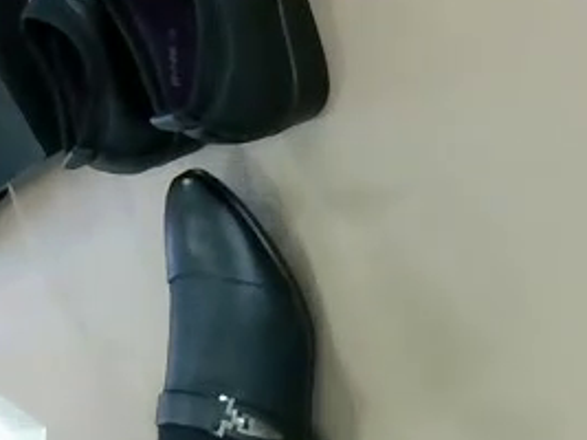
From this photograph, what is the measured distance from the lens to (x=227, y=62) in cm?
41.5

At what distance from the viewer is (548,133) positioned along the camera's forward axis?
37.6 centimetres

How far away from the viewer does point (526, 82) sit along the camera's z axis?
37.7 centimetres

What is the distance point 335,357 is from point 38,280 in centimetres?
42.8

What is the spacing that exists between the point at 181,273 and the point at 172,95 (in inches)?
5.73

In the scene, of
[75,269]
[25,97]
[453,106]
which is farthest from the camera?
[75,269]

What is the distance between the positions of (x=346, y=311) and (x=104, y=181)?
10.96 inches

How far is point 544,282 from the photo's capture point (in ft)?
1.300

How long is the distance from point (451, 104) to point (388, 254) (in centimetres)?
10.2

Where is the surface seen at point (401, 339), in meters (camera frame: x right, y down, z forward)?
(0.065, 0.072, 0.478)

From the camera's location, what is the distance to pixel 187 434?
0.498 m

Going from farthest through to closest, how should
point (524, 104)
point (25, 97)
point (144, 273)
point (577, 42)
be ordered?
1. point (144, 273)
2. point (25, 97)
3. point (524, 104)
4. point (577, 42)

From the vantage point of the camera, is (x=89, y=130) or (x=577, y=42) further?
(x=89, y=130)

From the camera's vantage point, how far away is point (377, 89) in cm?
44.5

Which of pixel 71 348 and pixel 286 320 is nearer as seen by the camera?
pixel 286 320

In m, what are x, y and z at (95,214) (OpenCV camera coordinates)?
(-0.176, -0.007, 0.703)

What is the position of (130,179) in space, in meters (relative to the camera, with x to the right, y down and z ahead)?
(-0.133, -0.034, 0.647)

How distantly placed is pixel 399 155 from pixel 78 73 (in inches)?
9.18

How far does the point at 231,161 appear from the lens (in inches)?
21.70

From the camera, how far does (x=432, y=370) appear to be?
46.4 centimetres

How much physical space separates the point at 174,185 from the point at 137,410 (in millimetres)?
287

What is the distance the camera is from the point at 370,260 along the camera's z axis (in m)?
0.480
